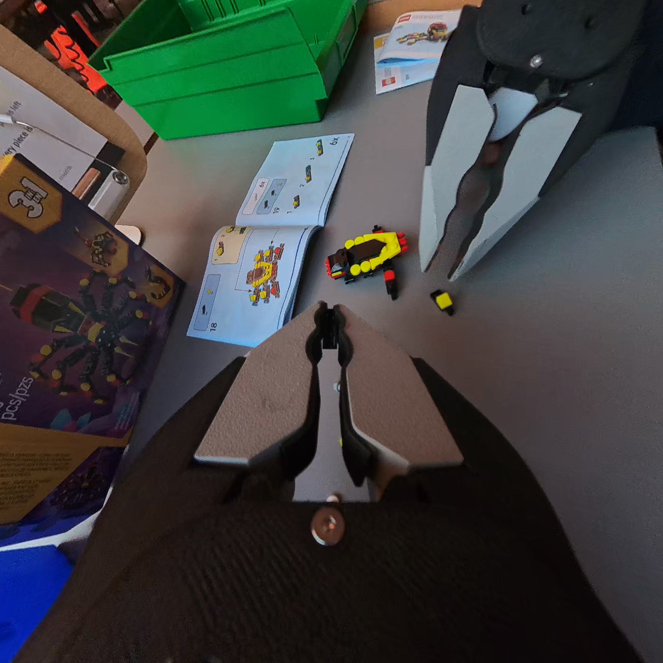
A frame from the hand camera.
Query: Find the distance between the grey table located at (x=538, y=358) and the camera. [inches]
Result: approximately 6.9 in
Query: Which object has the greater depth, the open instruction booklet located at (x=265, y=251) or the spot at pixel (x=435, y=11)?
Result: the spot at pixel (x=435, y=11)
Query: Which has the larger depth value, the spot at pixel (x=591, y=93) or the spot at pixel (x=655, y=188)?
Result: the spot at pixel (x=655, y=188)
